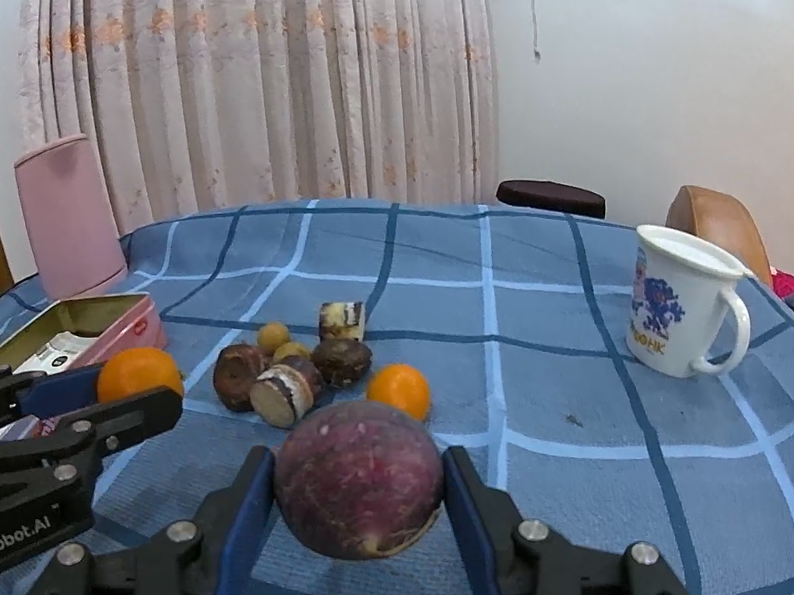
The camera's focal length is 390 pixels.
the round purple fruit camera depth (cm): 9
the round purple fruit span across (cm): 5
